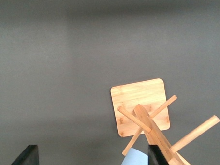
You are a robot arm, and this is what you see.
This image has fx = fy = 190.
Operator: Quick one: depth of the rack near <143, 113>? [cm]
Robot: ~47.7 cm.
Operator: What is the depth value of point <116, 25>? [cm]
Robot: ~56.5 cm.
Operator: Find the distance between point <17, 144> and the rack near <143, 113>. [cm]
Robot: ~42.9 cm.
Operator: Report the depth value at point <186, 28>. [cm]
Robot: ~56.7 cm.
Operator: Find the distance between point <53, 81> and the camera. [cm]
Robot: ~58.1 cm.
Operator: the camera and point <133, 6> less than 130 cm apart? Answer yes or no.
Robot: Yes.
